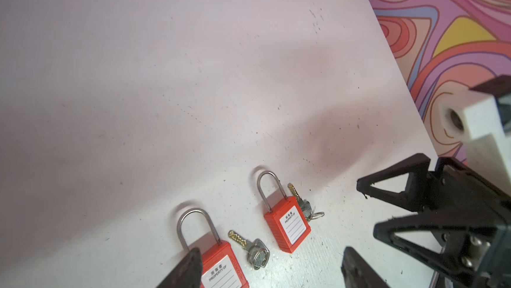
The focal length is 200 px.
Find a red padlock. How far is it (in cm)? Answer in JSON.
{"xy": [284, 217], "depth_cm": 22.1}
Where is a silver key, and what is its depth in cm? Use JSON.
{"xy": [259, 253], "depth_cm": 21.1}
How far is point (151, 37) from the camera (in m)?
0.21
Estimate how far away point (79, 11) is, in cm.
18.0
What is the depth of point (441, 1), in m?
0.51
